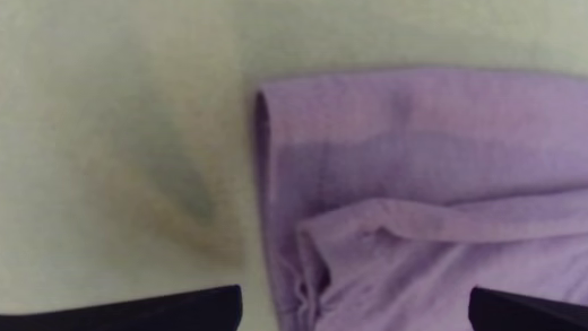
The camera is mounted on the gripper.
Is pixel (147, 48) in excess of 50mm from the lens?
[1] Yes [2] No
1

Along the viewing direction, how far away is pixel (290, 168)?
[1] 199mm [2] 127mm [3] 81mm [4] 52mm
2

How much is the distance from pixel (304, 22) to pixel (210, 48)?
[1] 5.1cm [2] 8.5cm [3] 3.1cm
3

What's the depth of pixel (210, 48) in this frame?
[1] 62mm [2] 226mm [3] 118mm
3

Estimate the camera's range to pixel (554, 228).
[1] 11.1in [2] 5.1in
2

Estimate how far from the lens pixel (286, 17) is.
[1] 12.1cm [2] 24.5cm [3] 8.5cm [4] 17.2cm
1

